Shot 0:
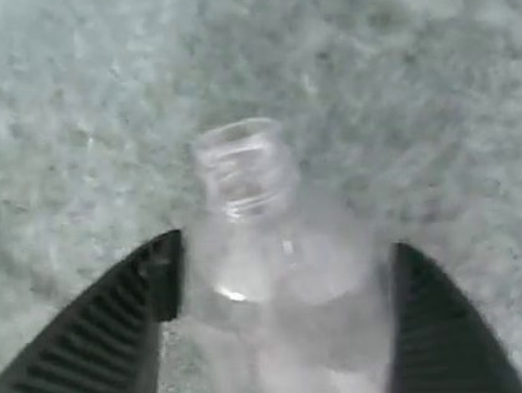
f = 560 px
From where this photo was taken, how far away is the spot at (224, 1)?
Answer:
Roughly 12 cm.
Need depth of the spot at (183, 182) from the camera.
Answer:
Around 14 cm.
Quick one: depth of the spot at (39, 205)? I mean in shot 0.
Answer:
Its depth is about 14 cm.
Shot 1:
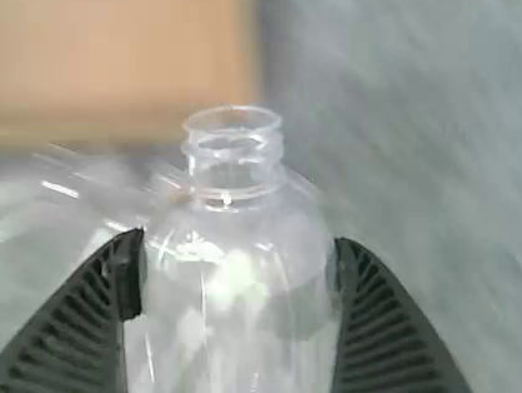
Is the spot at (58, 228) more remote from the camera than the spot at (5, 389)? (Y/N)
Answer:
Y
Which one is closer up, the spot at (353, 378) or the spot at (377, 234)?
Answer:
That's the spot at (353, 378).
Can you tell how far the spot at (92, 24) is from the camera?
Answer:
About 26 cm from the camera.
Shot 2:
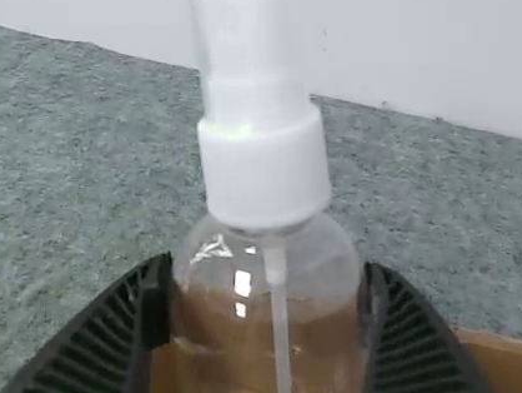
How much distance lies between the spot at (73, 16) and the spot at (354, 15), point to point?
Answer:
Straight line: 25 cm.
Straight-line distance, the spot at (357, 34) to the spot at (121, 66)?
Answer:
~19 cm
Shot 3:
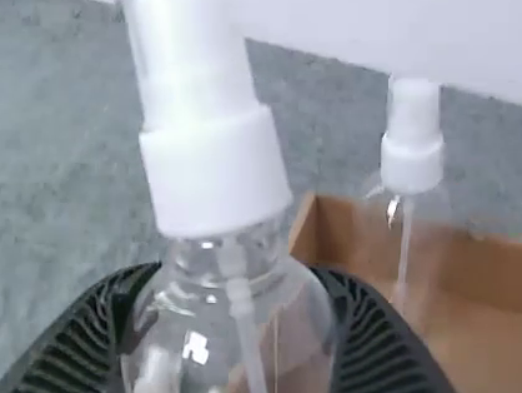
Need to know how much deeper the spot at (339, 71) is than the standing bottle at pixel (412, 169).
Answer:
by 30 cm
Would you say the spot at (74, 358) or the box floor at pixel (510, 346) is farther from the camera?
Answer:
The box floor at pixel (510, 346) sits farther back.
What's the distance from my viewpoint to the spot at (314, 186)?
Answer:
Depth: 47 cm.
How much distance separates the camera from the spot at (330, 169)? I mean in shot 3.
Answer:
Estimated at 48 cm.
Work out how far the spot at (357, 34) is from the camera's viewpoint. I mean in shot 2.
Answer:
The spot at (357, 34) sits about 41 cm away.
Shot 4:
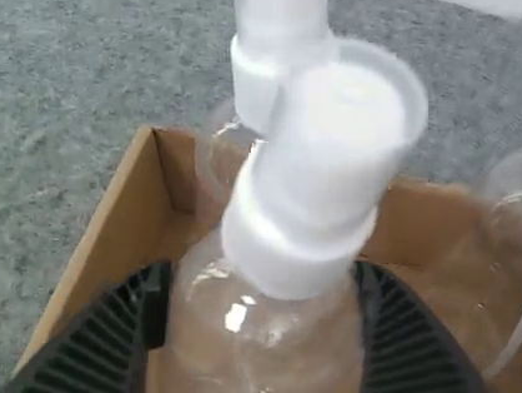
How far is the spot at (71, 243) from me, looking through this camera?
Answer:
That's 23 cm.
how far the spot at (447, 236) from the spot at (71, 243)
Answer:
Straight line: 15 cm.
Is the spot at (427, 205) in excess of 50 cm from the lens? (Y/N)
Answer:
N
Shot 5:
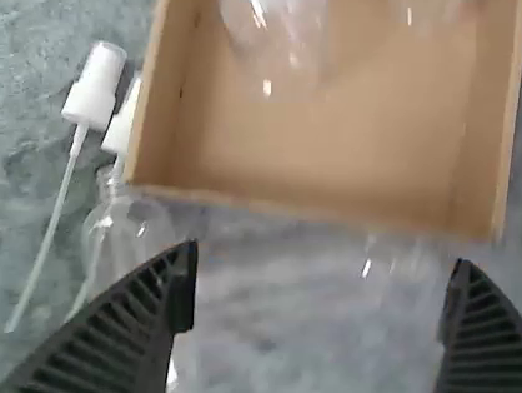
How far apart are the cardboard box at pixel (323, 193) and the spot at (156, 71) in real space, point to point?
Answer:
That's roughly 10 cm.
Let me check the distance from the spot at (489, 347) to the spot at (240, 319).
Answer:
Straight line: 18 cm.
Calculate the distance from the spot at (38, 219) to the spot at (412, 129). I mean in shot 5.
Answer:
Straight line: 19 cm.
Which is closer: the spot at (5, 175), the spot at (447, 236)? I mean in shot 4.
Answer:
The spot at (447, 236) is the nearer one.
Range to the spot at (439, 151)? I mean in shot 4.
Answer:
I'd say 27 cm.
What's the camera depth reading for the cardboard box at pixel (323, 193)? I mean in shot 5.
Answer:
Its depth is about 28 cm.
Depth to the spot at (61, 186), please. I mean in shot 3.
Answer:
I'd estimate 45 cm.
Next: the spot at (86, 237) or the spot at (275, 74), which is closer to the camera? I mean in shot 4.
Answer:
Pretty sure it's the spot at (275, 74).
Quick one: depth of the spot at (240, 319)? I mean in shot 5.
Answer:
Depth: 27 cm.
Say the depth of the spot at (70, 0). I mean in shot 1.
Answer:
It's about 26 cm away.
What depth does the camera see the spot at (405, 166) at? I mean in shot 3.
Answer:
I'd estimate 26 cm.
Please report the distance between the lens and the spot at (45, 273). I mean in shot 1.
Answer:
Estimated at 25 cm.
